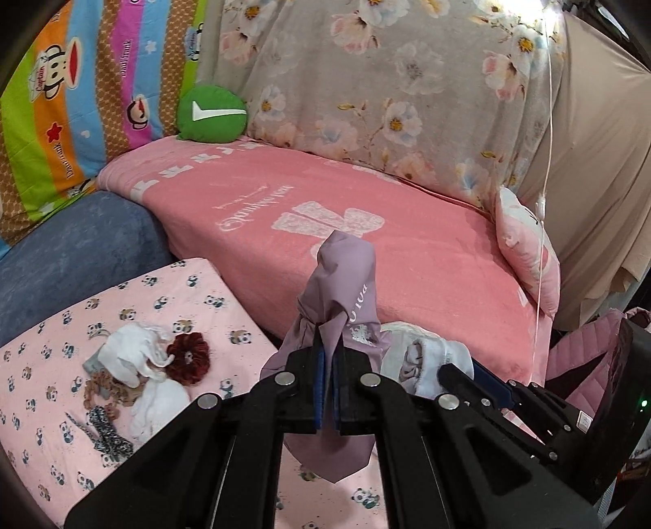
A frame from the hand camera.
* **depth to the spot at (242, 227):** 0.501 metres.
* **camera depth of the spot at (428, 108):** 0.716 metres.
* **spatial distance the purple fabric pouch located at (342, 293) to the spot at (263, 390):** 0.054 metres.
* **pixel of the pink blanket:** (366, 228)
* **camera range to the green round cushion:** 0.875 metres.
